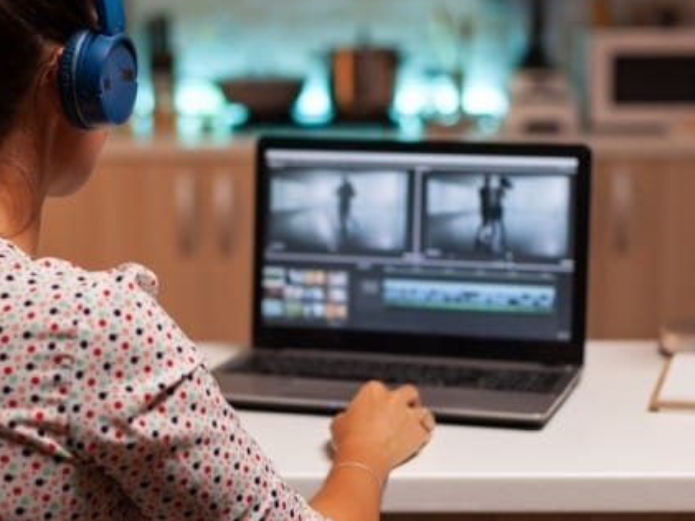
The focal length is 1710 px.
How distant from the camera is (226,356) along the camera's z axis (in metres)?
2.32

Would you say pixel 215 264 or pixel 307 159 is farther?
pixel 215 264

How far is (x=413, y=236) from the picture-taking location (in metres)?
2.20

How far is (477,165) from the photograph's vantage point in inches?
85.7

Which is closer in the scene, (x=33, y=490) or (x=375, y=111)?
(x=33, y=490)

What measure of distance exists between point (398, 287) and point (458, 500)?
1.56 ft

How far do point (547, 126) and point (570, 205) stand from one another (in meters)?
2.45

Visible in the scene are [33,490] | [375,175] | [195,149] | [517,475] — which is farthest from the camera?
[195,149]

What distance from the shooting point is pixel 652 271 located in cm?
455

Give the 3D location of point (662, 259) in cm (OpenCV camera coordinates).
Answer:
(83, 0, 454)

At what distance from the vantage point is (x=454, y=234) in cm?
219

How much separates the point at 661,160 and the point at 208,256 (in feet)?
3.95

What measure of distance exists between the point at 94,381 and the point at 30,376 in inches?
1.8

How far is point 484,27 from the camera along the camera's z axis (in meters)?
4.96

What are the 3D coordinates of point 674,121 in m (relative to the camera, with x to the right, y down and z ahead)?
(0.88, -0.37, 4.65)

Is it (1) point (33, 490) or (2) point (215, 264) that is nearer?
(1) point (33, 490)

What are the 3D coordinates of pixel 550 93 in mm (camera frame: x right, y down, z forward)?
(547, -452, 4659)

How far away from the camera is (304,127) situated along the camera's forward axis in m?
4.66

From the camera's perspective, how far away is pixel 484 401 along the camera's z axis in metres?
2.01

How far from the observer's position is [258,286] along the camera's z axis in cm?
225

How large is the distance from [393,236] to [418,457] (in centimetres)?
44

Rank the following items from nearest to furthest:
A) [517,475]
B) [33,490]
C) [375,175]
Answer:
[33,490] < [517,475] < [375,175]

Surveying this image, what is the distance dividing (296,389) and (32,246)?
0.71 metres
